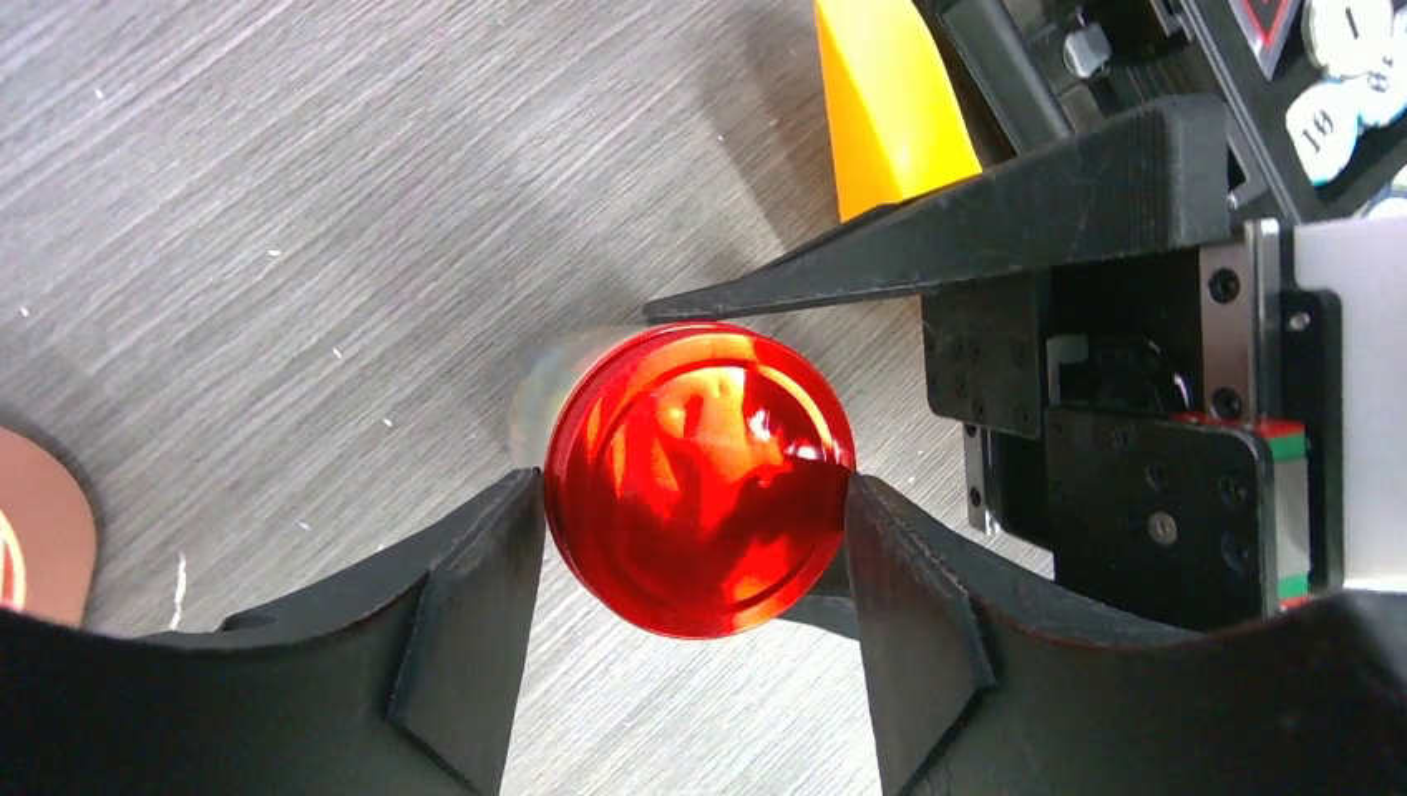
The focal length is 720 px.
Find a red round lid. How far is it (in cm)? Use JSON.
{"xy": [701, 448], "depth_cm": 13.8}
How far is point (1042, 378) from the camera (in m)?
0.157
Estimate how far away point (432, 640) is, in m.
0.087
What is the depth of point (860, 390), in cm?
28.3
